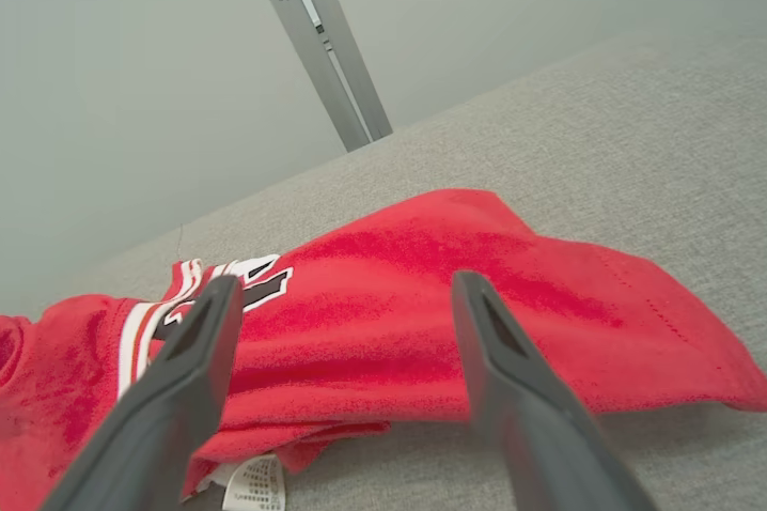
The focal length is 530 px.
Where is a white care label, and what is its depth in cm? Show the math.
Position in the image: (254, 496)
Opposite edges: (227, 482), (285, 486)
Size in the image = √((285 − 227)² + (486 − 482)²) = 58 px
Real size ≈ 2.3 cm
Depth = focal length × real size ÷ size in the image = 530 × 2.3 ÷ 58 = 21.0 cm
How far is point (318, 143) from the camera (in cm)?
78.0
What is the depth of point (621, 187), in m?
0.264
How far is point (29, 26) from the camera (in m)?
0.688
